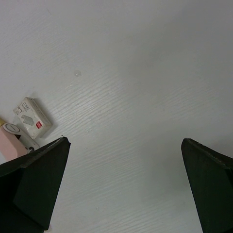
Estimate the camera's range to point (x=128, y=226). Give it in centimetres. Answer in JSON.
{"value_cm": 24.7}
Okay, point (x=189, y=75) versus the white labelled eraser near (x=32, y=118): which one's closer to the camera? Answer in JSON.
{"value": "point (x=189, y=75)"}
how far the white labelled eraser near (x=32, y=118) from point (x=55, y=162)
Give it in centimetres. Answer in JSON.
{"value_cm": 16.8}
I want to know how far point (x=55, y=162) is from the camera. Give it in centimetres. Answer in JSON.
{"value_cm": 12.6}
What's the camera depth reading for point (x=225, y=140)? Give it in centimetres. Answer in JSON.
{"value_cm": 21.8}
Based on this photo, what's the distance between point (x=47, y=54) and point (x=189, y=75)? Give it in centimetres. Answer in JSON.
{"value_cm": 20.3}
Based on this photo, what's the distance between point (x=128, y=226) and point (x=229, y=38)? Give it in centimetres. Answer in JSON.
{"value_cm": 26.4}
